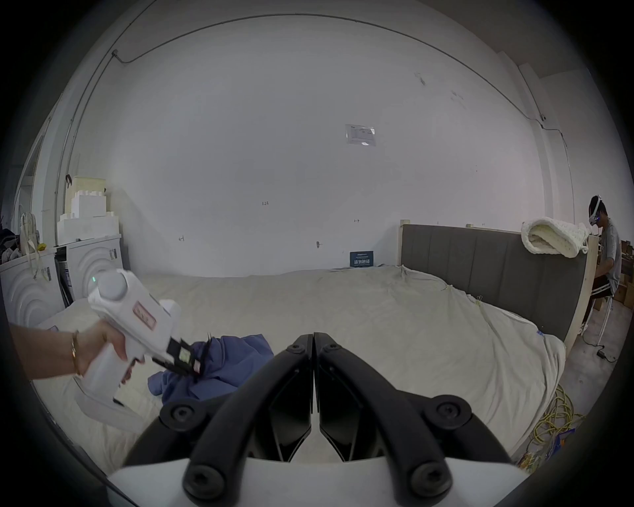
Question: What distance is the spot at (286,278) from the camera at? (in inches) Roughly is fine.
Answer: 43 inches

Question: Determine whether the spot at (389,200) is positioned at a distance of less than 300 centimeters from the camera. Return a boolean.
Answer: True

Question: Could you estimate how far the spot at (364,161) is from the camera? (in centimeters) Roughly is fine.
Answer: 119 centimeters

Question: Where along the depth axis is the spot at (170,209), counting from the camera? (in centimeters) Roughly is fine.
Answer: 107 centimeters

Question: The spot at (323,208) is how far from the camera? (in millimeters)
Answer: 1213 millimeters

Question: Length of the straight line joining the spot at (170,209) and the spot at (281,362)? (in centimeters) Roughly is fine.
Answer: 149 centimeters

